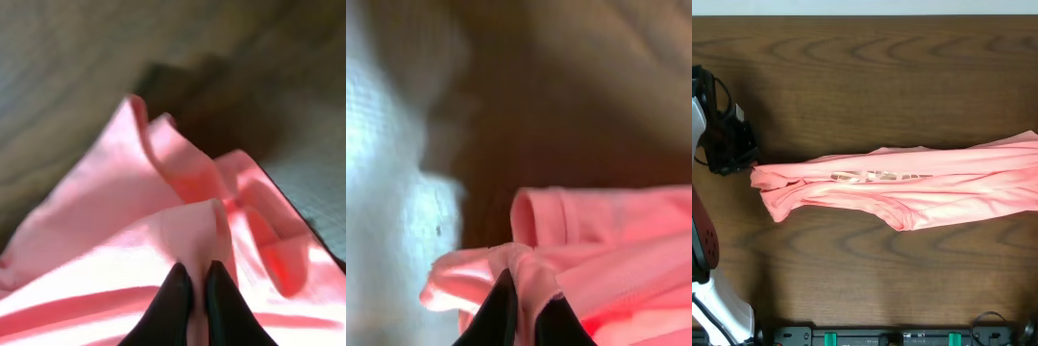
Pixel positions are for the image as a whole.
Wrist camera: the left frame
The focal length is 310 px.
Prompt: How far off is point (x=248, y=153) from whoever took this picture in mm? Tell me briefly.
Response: From the viewpoint of this photo, point (x=248, y=153) is 158 mm away.

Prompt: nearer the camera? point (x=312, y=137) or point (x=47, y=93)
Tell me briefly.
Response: Out of point (x=312, y=137) and point (x=47, y=93), closest to the camera is point (x=312, y=137).

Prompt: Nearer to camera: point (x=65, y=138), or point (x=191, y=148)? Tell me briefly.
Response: Comparing point (x=65, y=138) and point (x=191, y=148), the smaller distance from the camera belongs to point (x=191, y=148).

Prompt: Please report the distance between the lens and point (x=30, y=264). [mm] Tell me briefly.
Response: From where the picture was taken, point (x=30, y=264) is about 229 mm away.

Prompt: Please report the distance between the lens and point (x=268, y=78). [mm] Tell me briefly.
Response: The distance between the lens and point (x=268, y=78) is 145 mm.

